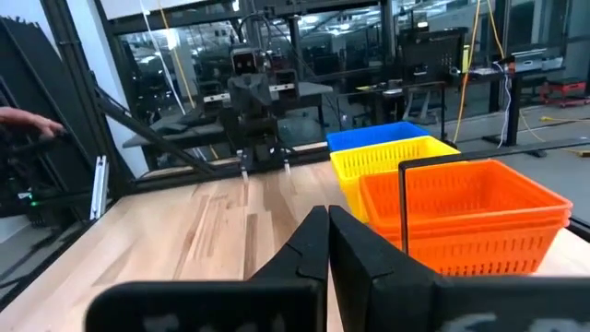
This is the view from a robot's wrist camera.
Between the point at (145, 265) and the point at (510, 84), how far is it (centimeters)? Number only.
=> 375.2
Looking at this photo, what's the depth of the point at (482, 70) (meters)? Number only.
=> 2.802
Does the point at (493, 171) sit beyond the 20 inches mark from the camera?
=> No.
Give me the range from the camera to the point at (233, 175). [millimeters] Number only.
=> 759
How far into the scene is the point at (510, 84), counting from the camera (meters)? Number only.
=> 3.101
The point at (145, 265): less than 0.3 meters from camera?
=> No.
